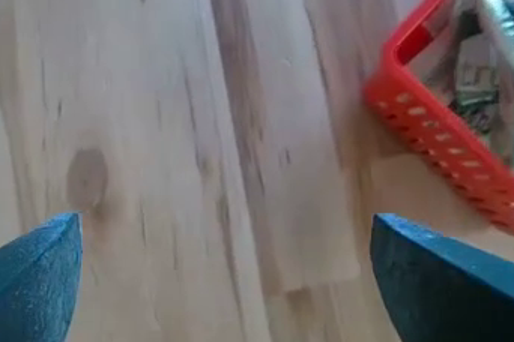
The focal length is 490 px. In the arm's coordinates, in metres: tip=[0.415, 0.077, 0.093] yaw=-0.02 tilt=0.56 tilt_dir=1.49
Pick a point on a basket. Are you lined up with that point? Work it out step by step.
Basket: at (511, 116)
Spot straight below the gripper: (205, 239)
Gap right in the image ≈ 0.111 m
Gap up in the image ≈ 0.044 m
Image right, in the arm's axes = (cos(yaw), sin(yaw)) = (cos(-0.02), sin(-0.02)) = (1.000, -0.020)
Image up, in the arm's axes = (-sin(yaw), cos(yaw)) = (0.020, 1.000)
Move = gap right · image right + gap up · image up = 0.111 · (1.000, -0.020) + 0.044 · (0.020, 1.000) = (0.112, 0.042) m
New position = tip + move = (0.415, 0.077) + (0.112, 0.042) = (0.527, 0.119) m
Distance to move = √(0.112² + 0.042²) = 0.120 m
Lined up (within 0.02 m)? 0.120 ≥ 0.02, so no
